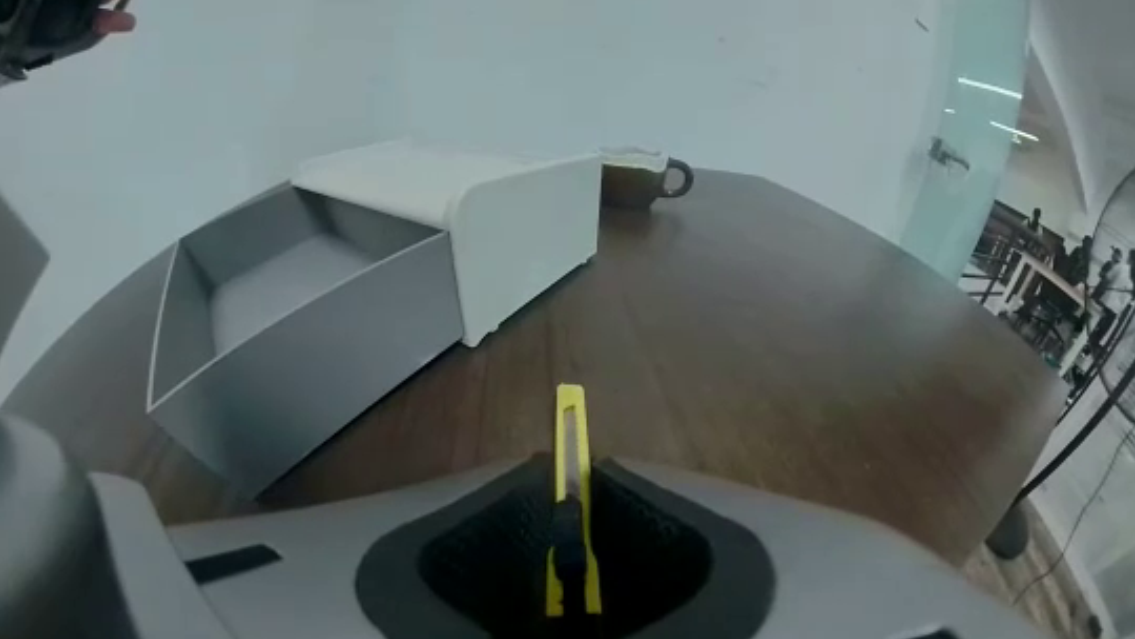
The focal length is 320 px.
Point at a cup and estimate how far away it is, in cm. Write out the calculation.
Pixel: (635, 177)
Endpoints: (647, 152), (647, 207)
Apparent size = 207 - 152 = 55 px
Actual size: about 7.0 cm
Distance = focal length * actual size / apparent size = 320 * 7.0 / 55 = 40.7 cm
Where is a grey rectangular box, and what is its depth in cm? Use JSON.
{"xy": [303, 303], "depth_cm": 9.6}
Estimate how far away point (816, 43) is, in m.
0.613
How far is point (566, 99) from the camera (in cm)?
67.8
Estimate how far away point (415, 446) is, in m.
0.125
